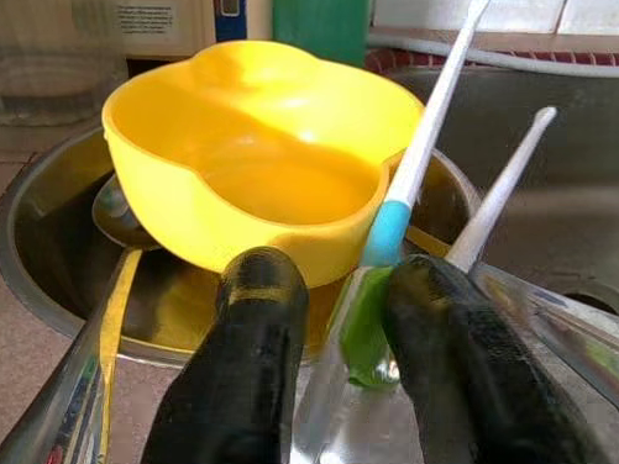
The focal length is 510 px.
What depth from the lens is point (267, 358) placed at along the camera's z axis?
6.5 cm

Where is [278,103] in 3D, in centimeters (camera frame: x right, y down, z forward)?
(-1.4, -5.7, 21.9)

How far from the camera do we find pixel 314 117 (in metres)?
0.217

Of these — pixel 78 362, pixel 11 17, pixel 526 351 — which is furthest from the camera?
pixel 11 17

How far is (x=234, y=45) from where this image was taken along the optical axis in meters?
0.217

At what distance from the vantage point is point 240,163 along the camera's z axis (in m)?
0.213

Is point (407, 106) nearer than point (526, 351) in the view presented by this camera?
No

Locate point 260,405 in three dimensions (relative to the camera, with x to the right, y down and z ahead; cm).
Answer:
(-0.6, 2.1, 5.9)

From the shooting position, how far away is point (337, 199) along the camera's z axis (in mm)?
195

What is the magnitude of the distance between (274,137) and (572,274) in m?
0.351

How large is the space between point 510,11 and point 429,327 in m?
0.503

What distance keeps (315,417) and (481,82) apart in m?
0.389

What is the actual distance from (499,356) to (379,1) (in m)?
0.468

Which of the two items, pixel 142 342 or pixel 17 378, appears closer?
pixel 142 342

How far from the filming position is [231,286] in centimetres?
8.7

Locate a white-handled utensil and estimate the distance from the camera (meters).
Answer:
(415, 167), 0.132 meters

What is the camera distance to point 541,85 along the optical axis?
1.426 ft

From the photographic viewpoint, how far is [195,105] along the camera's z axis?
205mm
